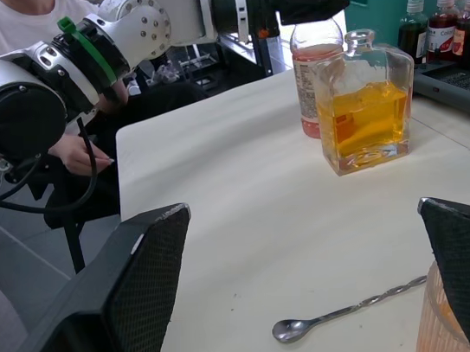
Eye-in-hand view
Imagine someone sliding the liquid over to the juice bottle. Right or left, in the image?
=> Right
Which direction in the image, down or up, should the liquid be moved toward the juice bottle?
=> Up
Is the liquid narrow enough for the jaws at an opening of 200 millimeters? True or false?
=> True
